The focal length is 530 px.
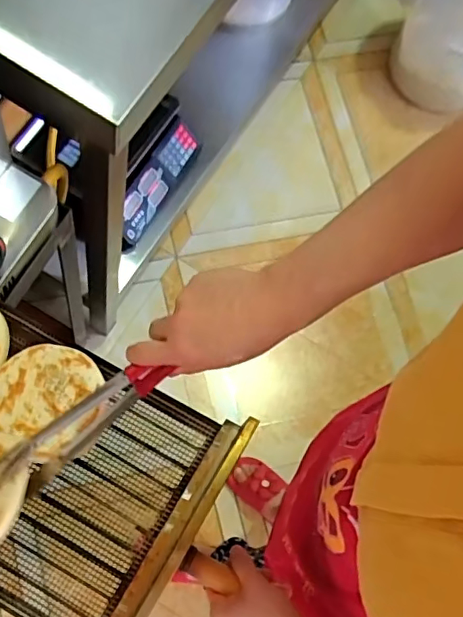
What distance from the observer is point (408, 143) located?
171.8cm

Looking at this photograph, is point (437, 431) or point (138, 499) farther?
point (138, 499)

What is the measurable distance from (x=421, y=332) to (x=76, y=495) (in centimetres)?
101.8

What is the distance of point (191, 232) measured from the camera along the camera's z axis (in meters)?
1.47

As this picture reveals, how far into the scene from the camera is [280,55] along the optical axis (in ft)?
5.88

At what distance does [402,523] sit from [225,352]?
7.77 inches

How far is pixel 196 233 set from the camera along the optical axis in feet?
4.85

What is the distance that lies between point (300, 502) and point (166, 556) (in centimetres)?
18.3

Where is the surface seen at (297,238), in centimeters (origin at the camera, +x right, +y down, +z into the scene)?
(16.5, -16.7, 155.4)

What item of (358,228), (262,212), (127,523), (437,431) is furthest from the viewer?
(262,212)

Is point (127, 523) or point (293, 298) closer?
point (293, 298)

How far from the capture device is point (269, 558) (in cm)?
61.0

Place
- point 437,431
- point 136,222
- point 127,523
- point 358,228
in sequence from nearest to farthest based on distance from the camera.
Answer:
1. point 437,431
2. point 358,228
3. point 127,523
4. point 136,222

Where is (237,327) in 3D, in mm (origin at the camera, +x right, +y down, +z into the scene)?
(3, 18, 422)

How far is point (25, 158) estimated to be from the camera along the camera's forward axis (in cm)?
114.8

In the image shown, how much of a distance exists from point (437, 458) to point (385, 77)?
1.75 m

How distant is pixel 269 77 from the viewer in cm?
180.5

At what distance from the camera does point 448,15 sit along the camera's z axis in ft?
6.00

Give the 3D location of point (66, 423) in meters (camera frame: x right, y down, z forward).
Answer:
(-0.150, 0.104, 0.449)

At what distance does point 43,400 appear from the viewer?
52.1 centimetres

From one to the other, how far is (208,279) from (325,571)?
11.53 inches

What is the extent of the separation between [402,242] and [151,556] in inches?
12.88
